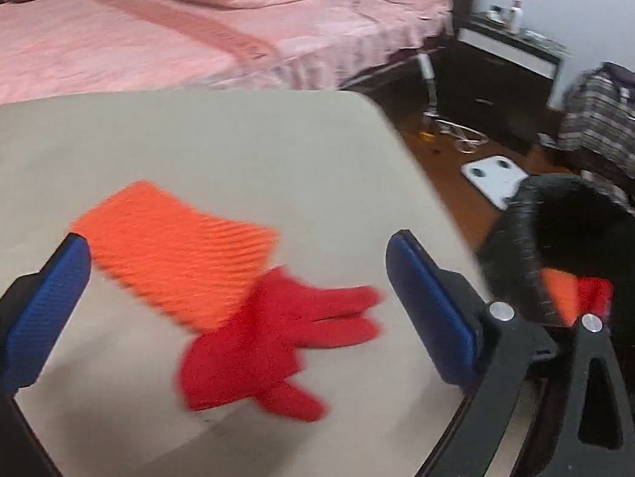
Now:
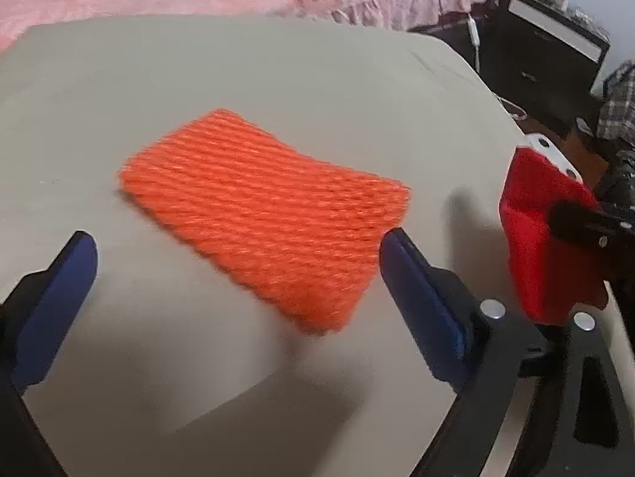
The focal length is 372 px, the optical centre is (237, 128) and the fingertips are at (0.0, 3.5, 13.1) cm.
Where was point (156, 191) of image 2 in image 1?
[93, 242]
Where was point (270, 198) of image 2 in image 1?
[171, 245]
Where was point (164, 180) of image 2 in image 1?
[99, 234]
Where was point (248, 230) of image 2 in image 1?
[157, 268]
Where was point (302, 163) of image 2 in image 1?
[198, 218]
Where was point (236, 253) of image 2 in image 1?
[146, 283]
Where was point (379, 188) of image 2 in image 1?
[249, 234]
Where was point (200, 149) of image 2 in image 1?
[124, 211]
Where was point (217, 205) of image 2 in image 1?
[135, 251]
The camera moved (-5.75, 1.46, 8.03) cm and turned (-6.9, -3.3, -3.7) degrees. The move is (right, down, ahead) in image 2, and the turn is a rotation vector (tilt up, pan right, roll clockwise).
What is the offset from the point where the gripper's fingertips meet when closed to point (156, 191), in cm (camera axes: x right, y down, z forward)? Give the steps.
Same point in image 1: (93, 242)
Lens distortion: too large to triangulate
Estimated depth: about 19.6 cm
Right of the camera: about -4.4 cm
Down from the camera: about 3.4 cm
Offset = (right, down, depth) - fingertips = (-4.4, 3.4, 19.6) - (0.0, 3.5, 13.1) = (-4.4, -0.1, 6.5) cm
Between the fingers? no
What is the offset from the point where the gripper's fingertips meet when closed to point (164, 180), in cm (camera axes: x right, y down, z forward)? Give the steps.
Same point in image 1: (99, 234)
Lens distortion: too large to triangulate
Estimated depth: about 20.1 cm
Right of the camera: about -4.1 cm
Down from the camera: about 2.9 cm
Offset = (right, down, depth) - fingertips = (-4.1, 2.9, 20.1) - (0.0, 3.5, 13.1) = (-4.1, -0.6, 7.0) cm
Between the fingers? no
